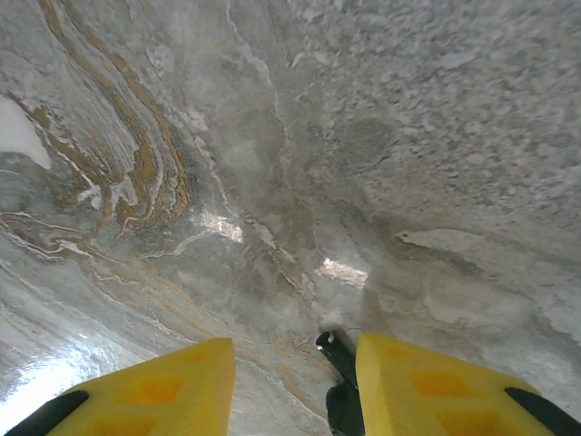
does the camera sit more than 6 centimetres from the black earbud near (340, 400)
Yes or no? yes
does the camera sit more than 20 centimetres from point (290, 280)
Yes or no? no
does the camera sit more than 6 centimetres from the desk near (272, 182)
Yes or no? yes
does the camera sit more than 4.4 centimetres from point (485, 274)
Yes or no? yes
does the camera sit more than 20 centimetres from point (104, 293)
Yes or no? no
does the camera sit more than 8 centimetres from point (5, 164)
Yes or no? yes
